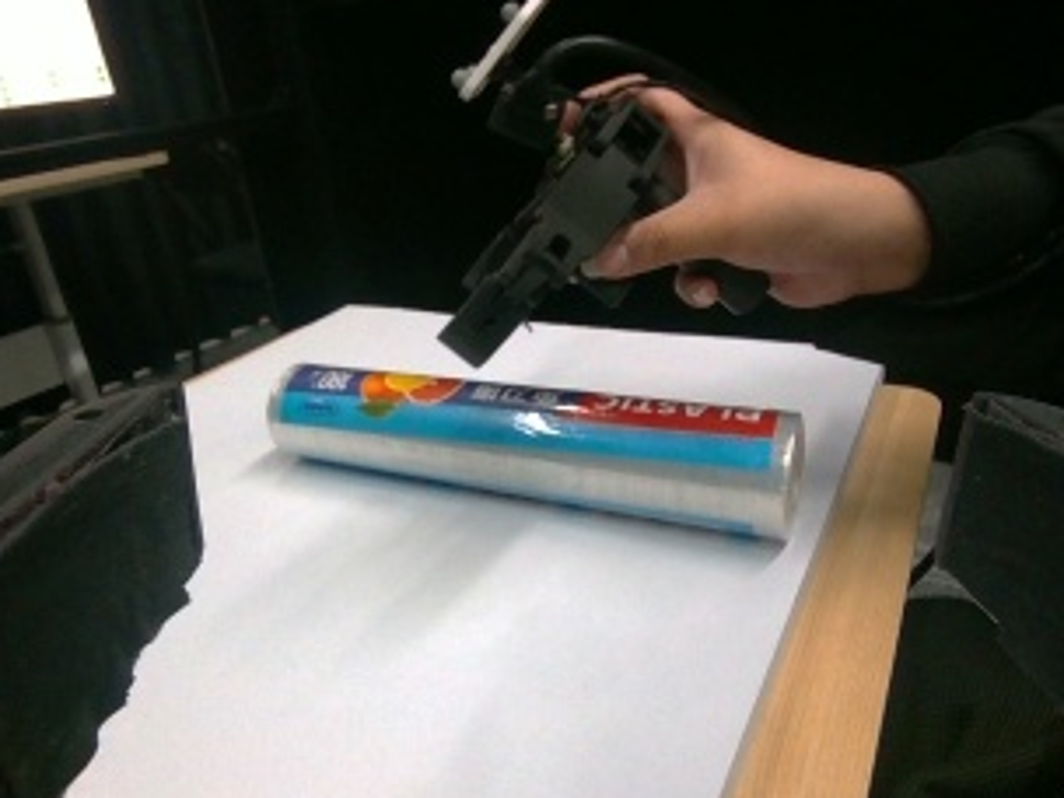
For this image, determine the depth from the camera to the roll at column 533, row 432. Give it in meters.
That's 0.386 meters.

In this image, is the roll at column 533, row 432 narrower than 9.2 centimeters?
Yes.

